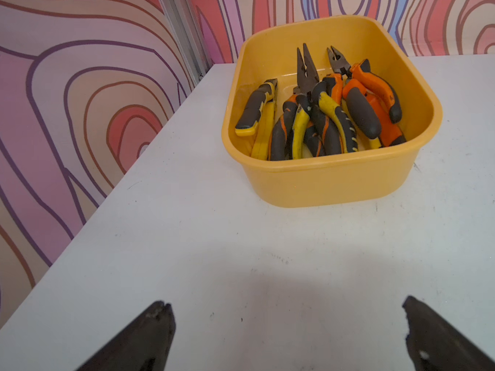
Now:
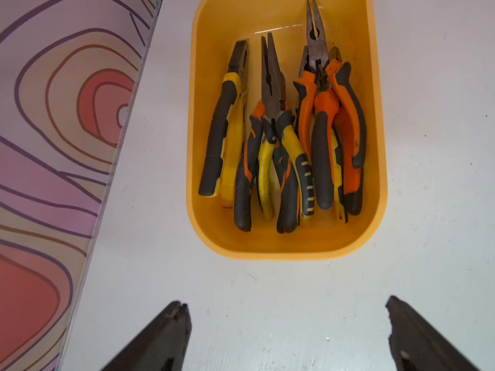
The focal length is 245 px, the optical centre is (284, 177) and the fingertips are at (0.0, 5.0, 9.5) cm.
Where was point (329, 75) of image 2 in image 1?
[354, 70]
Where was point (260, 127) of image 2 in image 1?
[294, 105]
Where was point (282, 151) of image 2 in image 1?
[317, 117]
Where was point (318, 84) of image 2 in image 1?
[346, 76]
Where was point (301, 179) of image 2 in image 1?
[342, 122]
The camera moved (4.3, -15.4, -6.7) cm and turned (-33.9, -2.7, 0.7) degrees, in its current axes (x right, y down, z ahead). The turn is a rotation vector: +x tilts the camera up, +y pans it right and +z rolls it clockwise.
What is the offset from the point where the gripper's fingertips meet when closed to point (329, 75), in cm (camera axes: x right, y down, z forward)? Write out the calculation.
Match in image 1: (354, 70)
Lens distortion: small
With the camera's turn undone = (354, 70) rotated by (33.9, 2.7, -0.7) degrees = (419, -217)
Parallax in y = -217 − 75 = -292 px
Pixels from centre = -217 − 177 = -394 px
Depth = (focal length × move down − pixels from centre × move ahead) ÷ parallax = (245 × (-15.4) − (-394) × (-6.7)) ÷ (-292) = (-3773 − 2639.8) ÷ (-292) = -6412.8 ÷ (-292) = 22.0 cm
Right of the camera ≈ 4.1 cm
Down from the camera ≈ -8.6 cm
Offset = (right, down, depth) − fingertips = (4.1, -8.6, 22.0) − (0.0, 5.0, 9.5) = (4.1, -13.6, 12.5) cm
Would closing now pinch that exact spot? no
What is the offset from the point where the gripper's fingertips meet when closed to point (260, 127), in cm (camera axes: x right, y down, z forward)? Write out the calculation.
Match in image 1: (294, 105)
Lens distortion: small
With the camera's turn undone = (294, 105) rotated by (33.9, 2.7, -0.7) degrees = (311, -119)
Parallax in y = -119 − 127 = -246 px
Pixels from centre = -119 − 177 = -296 px
Depth = (focal length × move down − pixels from centre × move ahead) ÷ parallax = (245 × (-15.4) − (-296) × (-6.7)) ÷ (-246) = (-3773 − 1983.2) ÷ (-246) = -5756.2 ÷ (-246) = 23.4 cm
Right of the camera ≈ -2.3 cm
Down from the camera ≈ -4.4 cm
Offset = (right, down, depth) − fingertips = (-2.3, -4.4, 23.4) − (0.0, 5.0, 9.5) = (-2.3, -9.4, 13.9) cm
Would closing now pinch that exact spot? no
